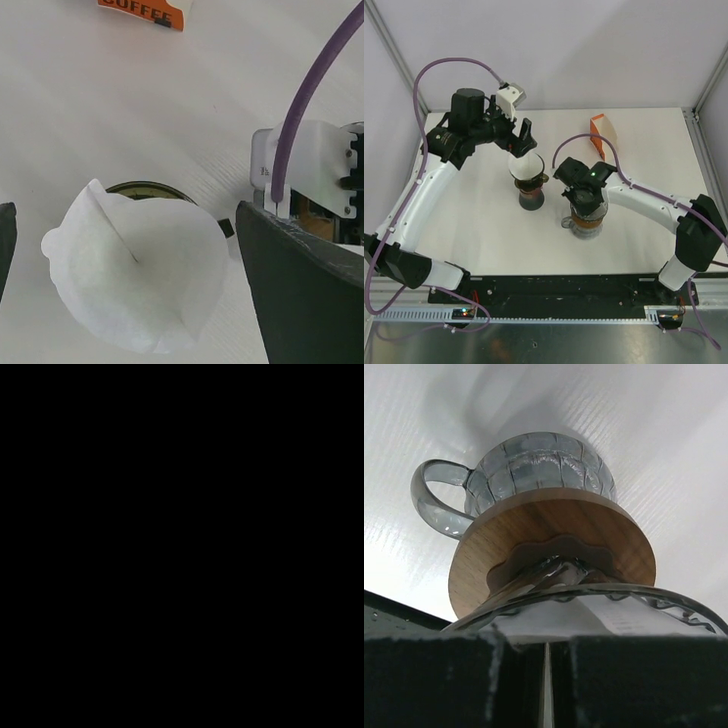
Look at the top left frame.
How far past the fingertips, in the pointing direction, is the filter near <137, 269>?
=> Roughly 5.0 centimetres.
